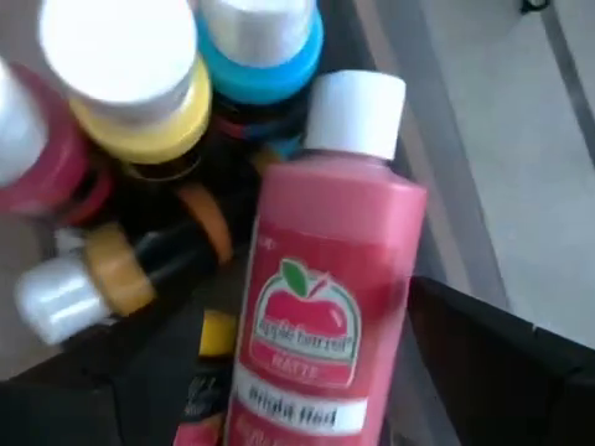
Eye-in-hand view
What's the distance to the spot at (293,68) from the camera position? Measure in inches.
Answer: 4.0 in
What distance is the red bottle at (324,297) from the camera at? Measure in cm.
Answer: 10.1 cm
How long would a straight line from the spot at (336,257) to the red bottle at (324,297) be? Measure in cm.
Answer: 1.1 cm
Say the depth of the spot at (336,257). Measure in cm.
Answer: 9.9 cm
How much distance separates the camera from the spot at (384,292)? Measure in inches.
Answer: 4.0 in
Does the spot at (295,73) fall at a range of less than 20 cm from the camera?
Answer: yes
